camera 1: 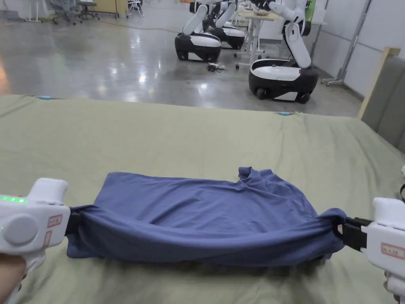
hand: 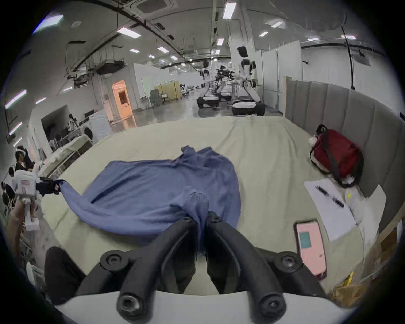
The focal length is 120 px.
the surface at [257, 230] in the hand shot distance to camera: 23 cm
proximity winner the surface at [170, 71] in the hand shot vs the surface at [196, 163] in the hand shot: The surface at [196, 163] in the hand shot
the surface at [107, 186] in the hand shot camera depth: 39 cm
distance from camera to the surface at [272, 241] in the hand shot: 20 cm
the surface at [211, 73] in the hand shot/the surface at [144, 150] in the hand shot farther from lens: The surface at [211, 73] in the hand shot
